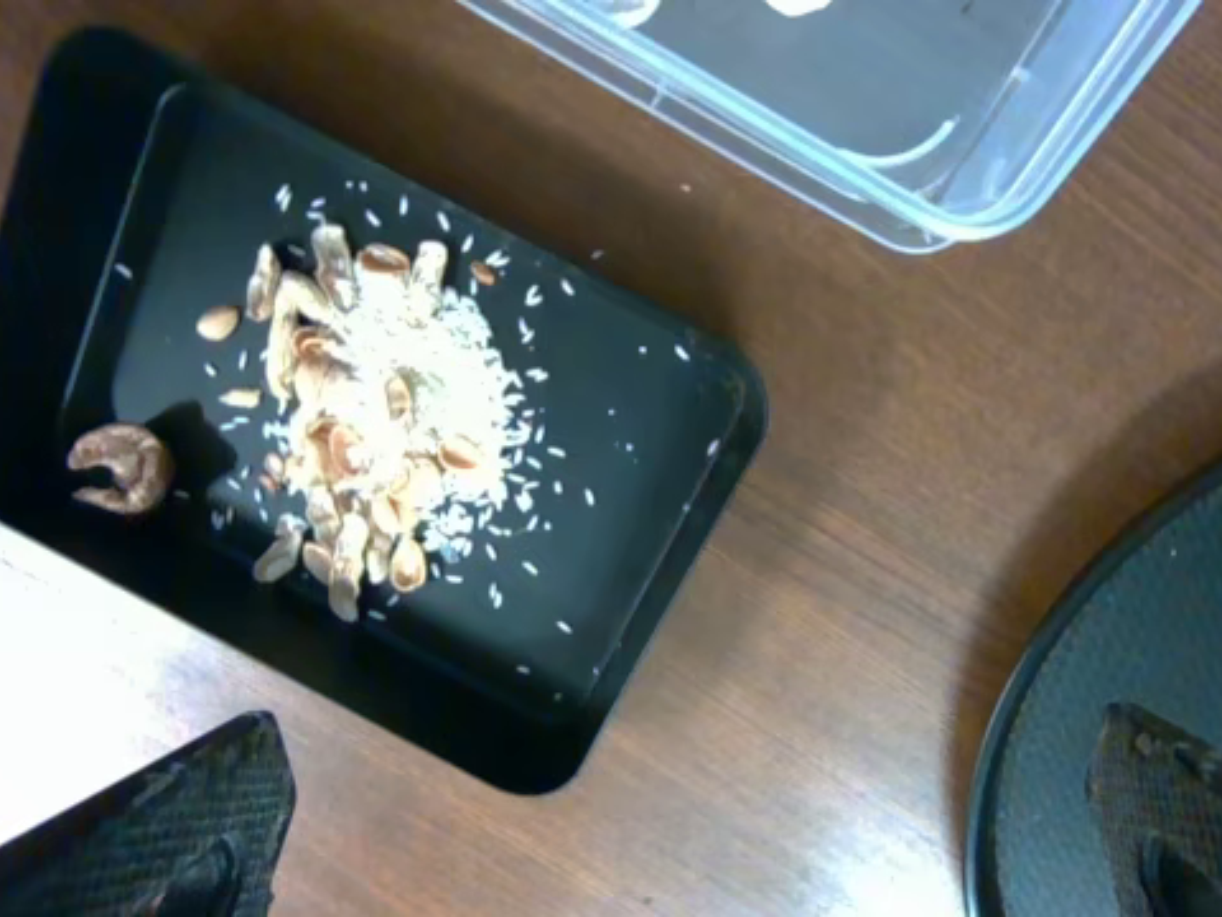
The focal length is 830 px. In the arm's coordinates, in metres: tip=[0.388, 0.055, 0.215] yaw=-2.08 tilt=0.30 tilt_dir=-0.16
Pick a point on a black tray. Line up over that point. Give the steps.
Black tray: pixel (161, 156)
Where the gripper would land: (757, 453)
Gap right in the picture ≈ -0.226 m
Gap up in the picture ≈ 0.106 m
Picture right, in the arm's axes = (cos(yaw), sin(yaw)) = (cos(-2.08), sin(-2.08)) = (-0.487, -0.873)
Picture up, in the arm's axes = (-sin(yaw), cos(yaw)) = (0.873, -0.487)
Move = gap right · picture right + gap up · picture up = -0.226 · (-0.487, -0.873) + 0.106 · (0.873, -0.487) = (0.203, 0.146) m
New position = tip + move = (0.388, 0.055) + (0.203, 0.146) = (0.591, 0.201) m
Distance to move = √(0.203² + 0.146²) = 0.250 m
Lined up to begin with (within 0.02 m)? 0.250 ≥ 0.02, so no
